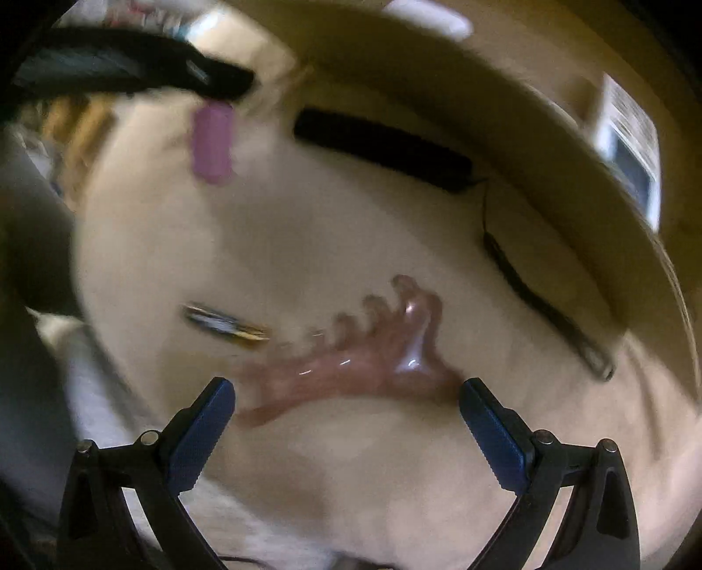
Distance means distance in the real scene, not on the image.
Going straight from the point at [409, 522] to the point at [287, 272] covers 15.4 cm.
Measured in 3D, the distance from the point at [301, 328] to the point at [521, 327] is 10.4 cm.
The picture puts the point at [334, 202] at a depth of 11.7 cm.
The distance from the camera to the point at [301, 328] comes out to 12.0 cm.
